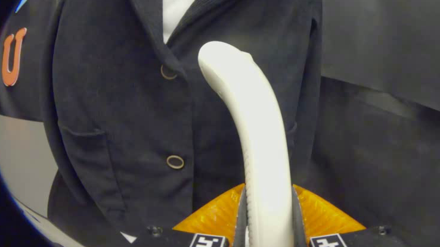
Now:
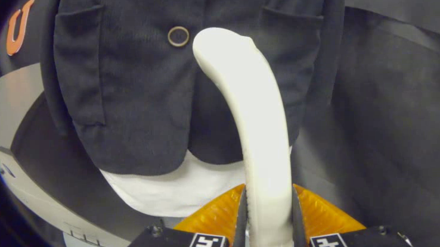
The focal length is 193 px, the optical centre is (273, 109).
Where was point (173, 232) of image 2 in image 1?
on the gripper
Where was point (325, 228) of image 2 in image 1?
on the gripper
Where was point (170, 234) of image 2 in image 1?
on the gripper
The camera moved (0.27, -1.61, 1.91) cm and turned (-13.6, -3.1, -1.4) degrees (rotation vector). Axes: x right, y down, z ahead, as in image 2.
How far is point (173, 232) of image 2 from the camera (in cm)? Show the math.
Match in image 1: it moves with the camera, so can't triangulate
Depth by eye ~ 6.2 cm
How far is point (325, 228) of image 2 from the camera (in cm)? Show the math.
Match in image 1: it moves with the camera, so can't triangulate
Depth by eye ~ 8.2 cm
